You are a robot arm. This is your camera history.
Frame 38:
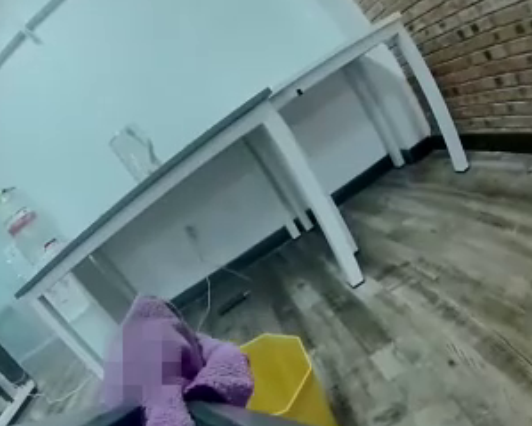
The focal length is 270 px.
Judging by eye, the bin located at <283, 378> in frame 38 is 0.6 m from the camera.
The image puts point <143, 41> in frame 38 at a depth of 1.4 m.
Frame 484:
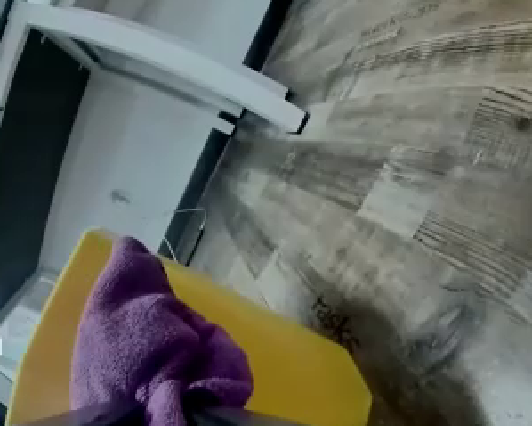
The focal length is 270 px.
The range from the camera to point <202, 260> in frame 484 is 0.9 m.
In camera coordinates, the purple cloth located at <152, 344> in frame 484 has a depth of 0.1 m.
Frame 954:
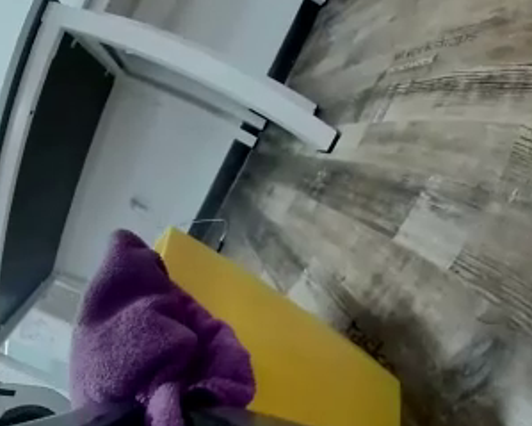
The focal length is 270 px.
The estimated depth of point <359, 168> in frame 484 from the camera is 0.4 m.
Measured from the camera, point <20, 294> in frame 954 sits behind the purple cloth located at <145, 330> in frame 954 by 0.7 m.
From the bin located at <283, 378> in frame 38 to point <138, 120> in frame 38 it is 1.5 m.
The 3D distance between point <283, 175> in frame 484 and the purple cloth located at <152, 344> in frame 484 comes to 0.6 m.
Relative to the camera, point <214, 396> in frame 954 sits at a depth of 0.1 m.
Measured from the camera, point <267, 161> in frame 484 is 0.8 m away.
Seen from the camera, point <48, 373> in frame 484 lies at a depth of 0.1 m.
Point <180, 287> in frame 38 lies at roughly 1.6 m from the camera.
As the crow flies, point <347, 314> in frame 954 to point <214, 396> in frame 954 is 0.3 m.
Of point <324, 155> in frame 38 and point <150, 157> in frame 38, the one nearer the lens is point <150, 157> in frame 38.
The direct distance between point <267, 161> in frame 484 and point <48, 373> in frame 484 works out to 0.7 m.
